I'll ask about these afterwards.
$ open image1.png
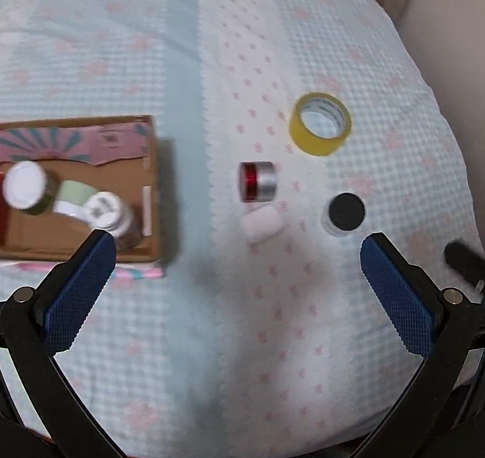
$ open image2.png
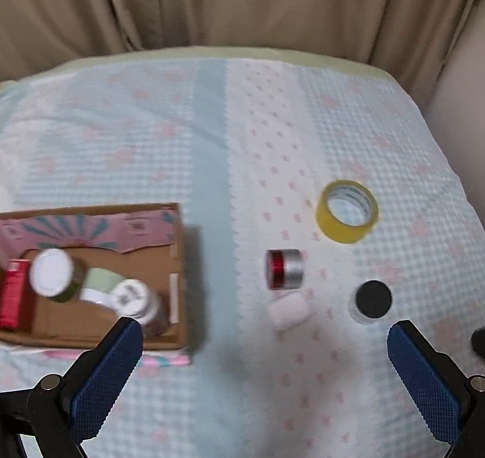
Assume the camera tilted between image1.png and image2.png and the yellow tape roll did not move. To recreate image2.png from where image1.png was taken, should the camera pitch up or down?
up
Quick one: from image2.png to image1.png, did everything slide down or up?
up
